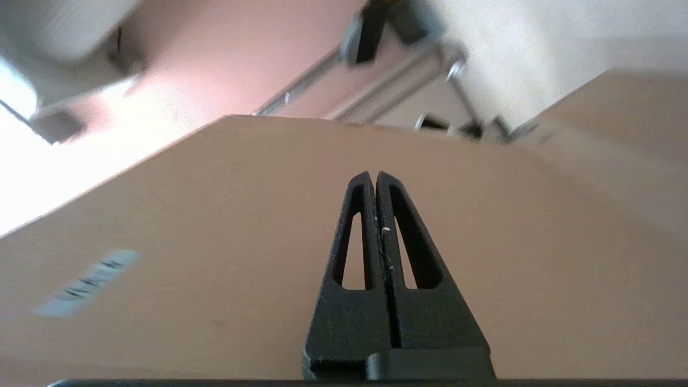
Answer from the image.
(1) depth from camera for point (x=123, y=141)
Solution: 132.8 cm
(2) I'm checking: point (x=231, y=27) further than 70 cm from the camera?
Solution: yes
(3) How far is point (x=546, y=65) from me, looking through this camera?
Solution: 57.8 cm
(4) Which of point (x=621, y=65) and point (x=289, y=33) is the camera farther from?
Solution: point (x=289, y=33)
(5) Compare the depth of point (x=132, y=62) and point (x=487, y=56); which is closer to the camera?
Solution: point (x=487, y=56)
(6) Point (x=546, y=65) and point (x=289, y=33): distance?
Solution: 82.0 cm
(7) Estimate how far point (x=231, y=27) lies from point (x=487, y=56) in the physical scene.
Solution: 77.9 cm
